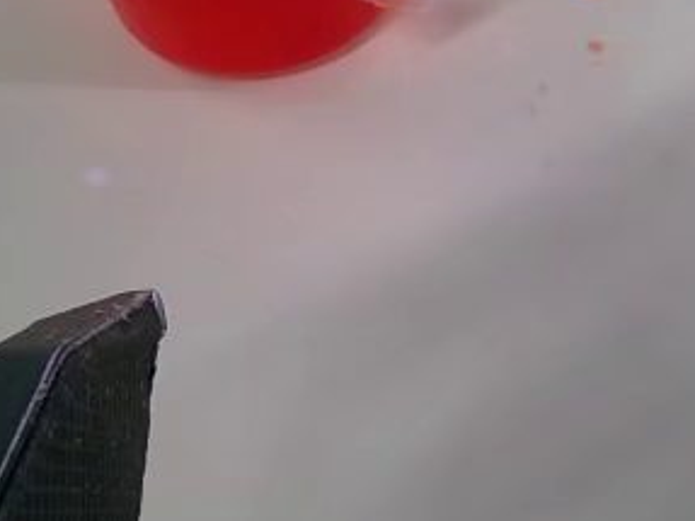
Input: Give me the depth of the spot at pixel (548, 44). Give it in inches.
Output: ~9.3 inches
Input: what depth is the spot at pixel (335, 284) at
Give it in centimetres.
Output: ~21.0 centimetres
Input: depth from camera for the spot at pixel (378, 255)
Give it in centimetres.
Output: ~21.2 centimetres
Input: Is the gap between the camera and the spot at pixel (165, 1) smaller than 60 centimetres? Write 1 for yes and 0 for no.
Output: 1
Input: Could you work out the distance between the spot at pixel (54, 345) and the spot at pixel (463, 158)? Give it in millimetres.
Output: ~156 millimetres
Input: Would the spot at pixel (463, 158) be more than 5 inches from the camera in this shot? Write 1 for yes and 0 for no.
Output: 1
